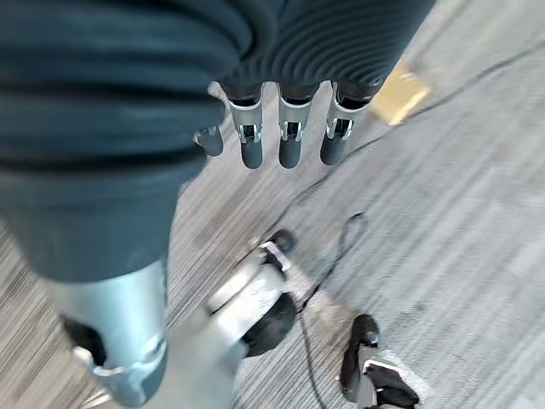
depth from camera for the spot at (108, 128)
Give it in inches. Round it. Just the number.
2
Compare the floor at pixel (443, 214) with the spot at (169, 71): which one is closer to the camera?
spot at (169, 71)
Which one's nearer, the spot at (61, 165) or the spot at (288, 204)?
spot at (61, 165)
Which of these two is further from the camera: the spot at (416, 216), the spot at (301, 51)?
spot at (416, 216)
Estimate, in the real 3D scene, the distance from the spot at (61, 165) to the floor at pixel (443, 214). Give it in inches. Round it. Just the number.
28
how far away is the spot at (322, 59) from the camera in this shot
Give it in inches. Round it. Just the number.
3
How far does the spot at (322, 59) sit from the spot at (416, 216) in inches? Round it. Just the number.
25
